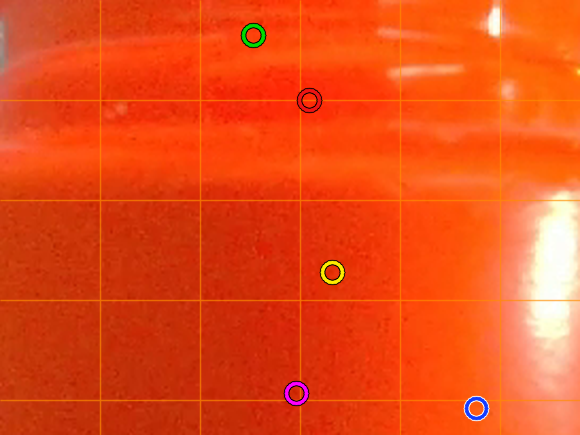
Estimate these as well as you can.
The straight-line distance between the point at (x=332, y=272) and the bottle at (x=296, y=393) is 0.7 cm.
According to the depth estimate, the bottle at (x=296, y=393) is 4.7 cm from the camera.
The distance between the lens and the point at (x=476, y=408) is 4.9 cm.
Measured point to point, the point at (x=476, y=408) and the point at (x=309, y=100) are 2.1 cm apart.
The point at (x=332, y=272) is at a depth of 4.7 cm.
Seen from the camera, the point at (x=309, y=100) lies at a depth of 5.1 cm.
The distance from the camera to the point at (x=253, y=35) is 5.2 cm.
